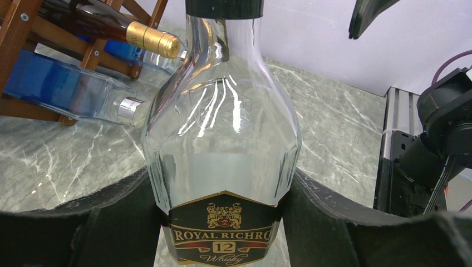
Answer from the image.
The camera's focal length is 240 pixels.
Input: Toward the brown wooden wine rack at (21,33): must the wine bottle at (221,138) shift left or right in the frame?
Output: Left.
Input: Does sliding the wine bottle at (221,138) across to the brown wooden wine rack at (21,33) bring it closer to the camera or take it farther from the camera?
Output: Farther.
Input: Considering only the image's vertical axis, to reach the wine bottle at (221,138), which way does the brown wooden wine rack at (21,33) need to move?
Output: Down.
